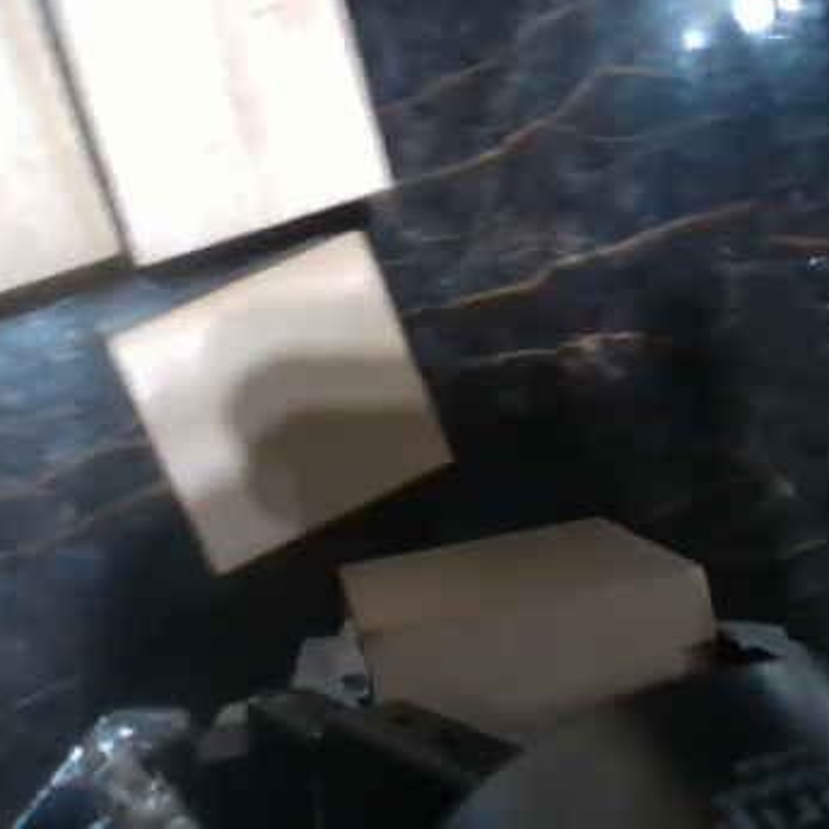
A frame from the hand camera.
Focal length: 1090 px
1. I'd like to know the width of the block at (268, 372). I need it in millimetres. Number only.
60
2. The block at (268, 372) — depth (millimetres)? Number only.
242
